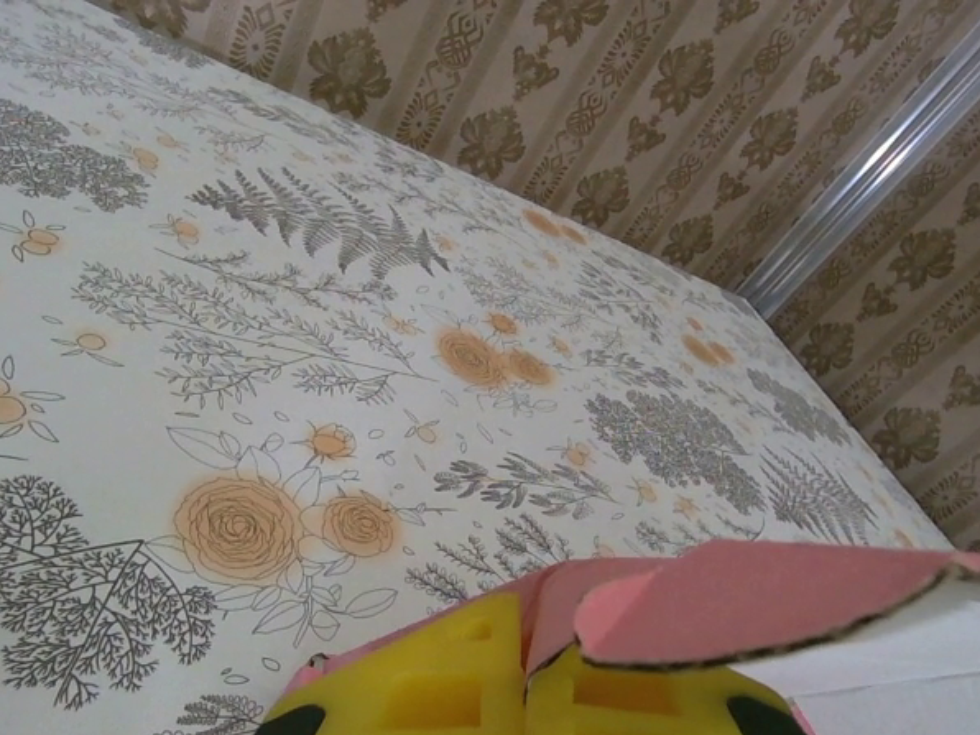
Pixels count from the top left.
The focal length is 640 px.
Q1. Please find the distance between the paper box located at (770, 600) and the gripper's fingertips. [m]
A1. 0.045 m

